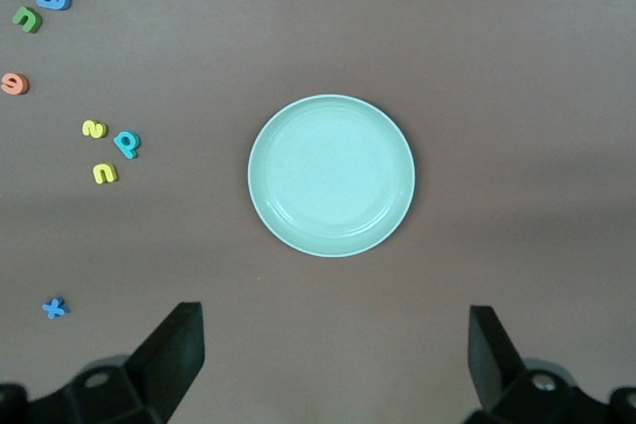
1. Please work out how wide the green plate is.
about 20.0 cm
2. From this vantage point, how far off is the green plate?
about 55.7 cm
